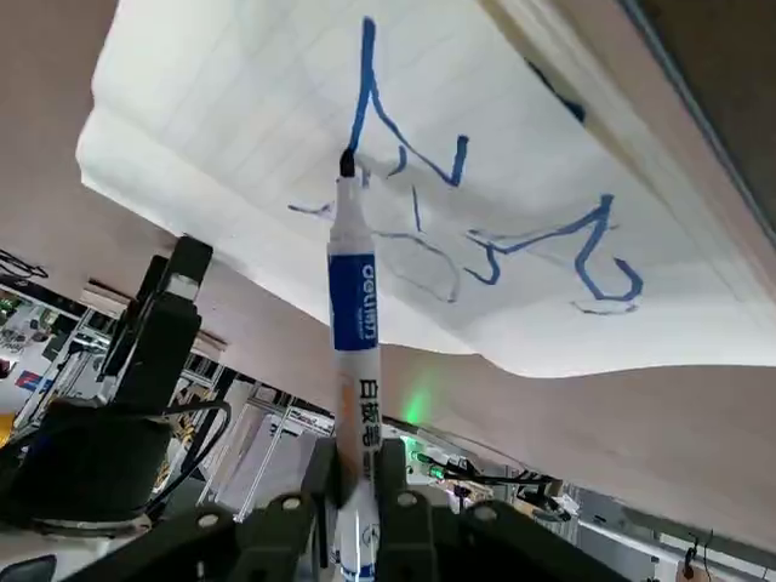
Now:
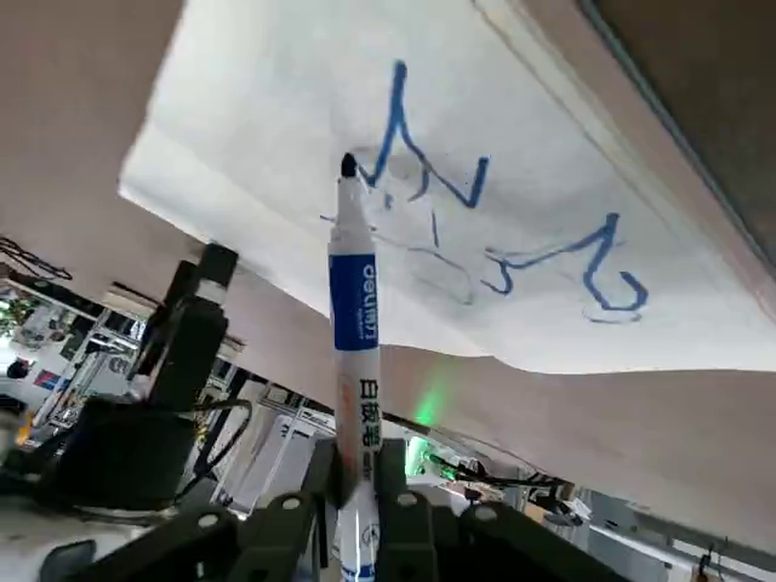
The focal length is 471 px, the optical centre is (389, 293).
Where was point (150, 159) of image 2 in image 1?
[108, 142]
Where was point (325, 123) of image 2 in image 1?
[289, 93]
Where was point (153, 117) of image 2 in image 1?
[101, 95]
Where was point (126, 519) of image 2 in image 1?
[93, 531]
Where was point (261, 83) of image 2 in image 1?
[215, 46]
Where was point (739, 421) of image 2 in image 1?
[733, 418]
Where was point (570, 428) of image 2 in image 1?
[559, 426]
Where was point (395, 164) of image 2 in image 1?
[369, 138]
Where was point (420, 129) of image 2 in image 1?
[393, 97]
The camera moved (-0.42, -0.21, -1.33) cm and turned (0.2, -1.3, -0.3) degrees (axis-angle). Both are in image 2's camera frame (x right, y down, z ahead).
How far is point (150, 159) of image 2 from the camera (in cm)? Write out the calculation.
Same point in image 1: (108, 142)
Lens distortion: small
Without the rotation = (108, 142) rotated by (-0.2, 1.3, 0.3) degrees = (123, 144)
Shift in x = 123 − 150 = -27 px
Pixels from centre = 123 − 389 = -266 px
Depth = (focal length × move right − pixels from centre × move ahead) ÷ shift = (471 × (-0.42) − (-266) × (-1.33)) ÷ (-27) = (-197.82 − 353.78) ÷ (-27) = -551.6 ÷ (-27) = 20.4 cm
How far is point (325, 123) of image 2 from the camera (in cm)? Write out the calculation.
Same point in image 1: (289, 93)
Lens distortion: small
Without the rotation = (289, 93) rotated by (-0.2, 1.3, 0.3) degrees = (301, 95)
Shift in y = 95 − 123 = -28 px
Pixels from centre = 95 − 293 = -198 px
Depth = (focal length × move down − pixels from centre × move ahead) ÷ shift = (471 × (-0.21) − (-198) × (-1.33)) ÷ (-28) = (-98.91 − 263.34) ÷ (-28) = -362.25 ÷ (-28) = 12.9 cm
